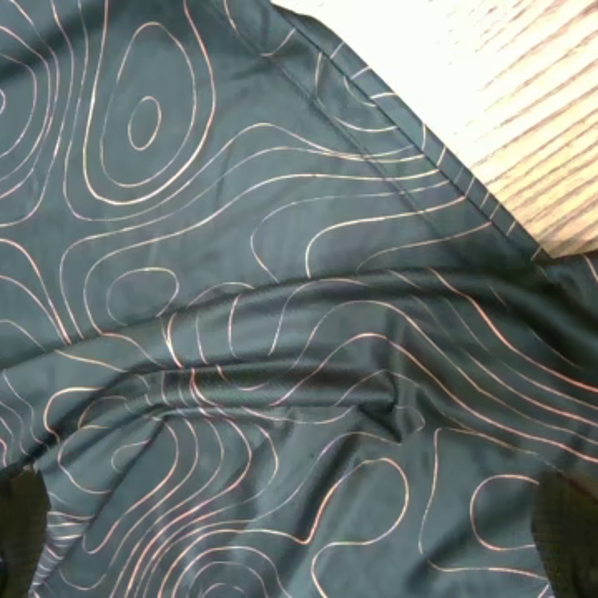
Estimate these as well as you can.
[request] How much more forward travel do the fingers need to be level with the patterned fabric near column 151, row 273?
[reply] ~18 centimeters.
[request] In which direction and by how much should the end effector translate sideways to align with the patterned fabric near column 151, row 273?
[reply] Left 7 centimeters.
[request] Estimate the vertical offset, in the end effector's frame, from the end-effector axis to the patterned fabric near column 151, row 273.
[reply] Down 3 centimeters.
